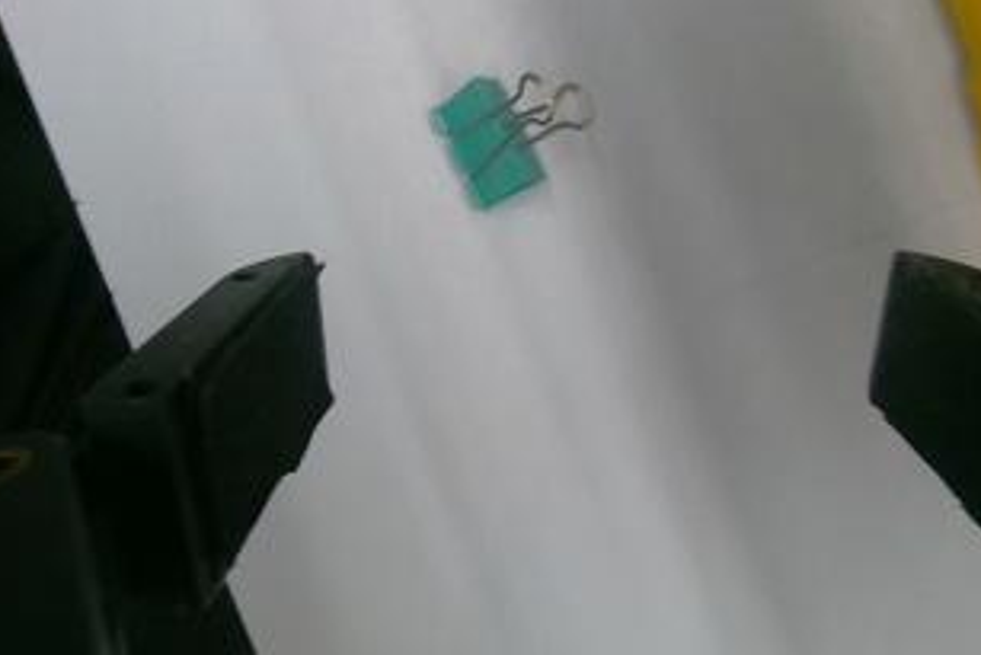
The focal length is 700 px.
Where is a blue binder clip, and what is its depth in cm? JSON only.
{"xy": [480, 119], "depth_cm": 24.9}
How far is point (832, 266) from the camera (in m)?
0.271
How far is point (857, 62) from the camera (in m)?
0.269
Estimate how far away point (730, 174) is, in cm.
26.9
